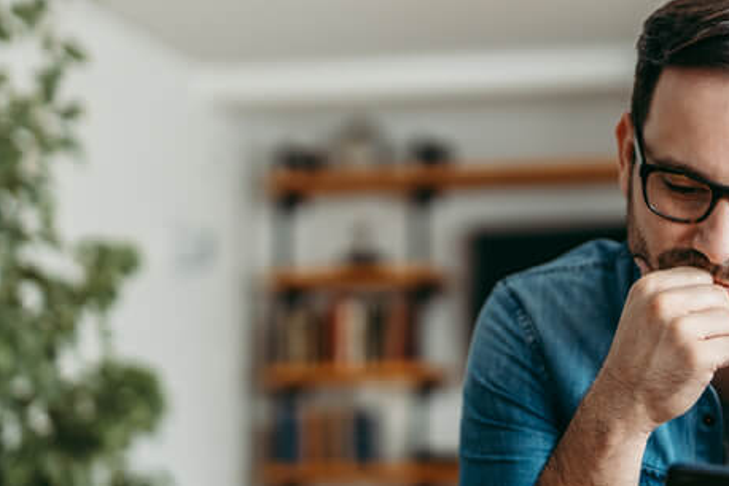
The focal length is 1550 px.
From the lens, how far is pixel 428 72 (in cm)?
625

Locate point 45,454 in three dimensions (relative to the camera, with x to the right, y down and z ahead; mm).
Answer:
(-613, 409, 3060)

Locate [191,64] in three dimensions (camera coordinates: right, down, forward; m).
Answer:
(-0.69, -0.72, 6.34)

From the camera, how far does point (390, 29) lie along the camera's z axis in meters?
5.77

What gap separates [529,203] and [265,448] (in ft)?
5.07

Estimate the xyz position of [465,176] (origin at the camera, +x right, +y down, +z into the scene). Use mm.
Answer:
(420, -278, 6453)

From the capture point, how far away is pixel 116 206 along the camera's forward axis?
5627 mm

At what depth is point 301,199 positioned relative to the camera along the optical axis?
681 centimetres

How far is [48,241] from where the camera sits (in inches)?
126

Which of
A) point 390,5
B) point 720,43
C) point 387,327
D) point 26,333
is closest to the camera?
point 720,43

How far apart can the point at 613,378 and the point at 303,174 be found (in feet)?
17.9

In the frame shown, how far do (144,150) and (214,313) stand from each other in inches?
35.5

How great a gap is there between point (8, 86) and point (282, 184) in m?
3.31

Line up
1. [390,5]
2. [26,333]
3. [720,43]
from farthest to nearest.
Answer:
[390,5], [26,333], [720,43]

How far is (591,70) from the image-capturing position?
19.9 ft

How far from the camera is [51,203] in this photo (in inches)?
126

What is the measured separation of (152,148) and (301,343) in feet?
3.60

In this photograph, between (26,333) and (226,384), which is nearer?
(26,333)

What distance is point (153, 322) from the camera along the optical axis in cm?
592

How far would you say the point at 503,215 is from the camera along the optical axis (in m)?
6.58

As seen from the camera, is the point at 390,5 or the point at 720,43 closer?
the point at 720,43

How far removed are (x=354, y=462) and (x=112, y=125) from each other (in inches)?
69.6

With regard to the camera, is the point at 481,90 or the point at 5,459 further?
the point at 481,90
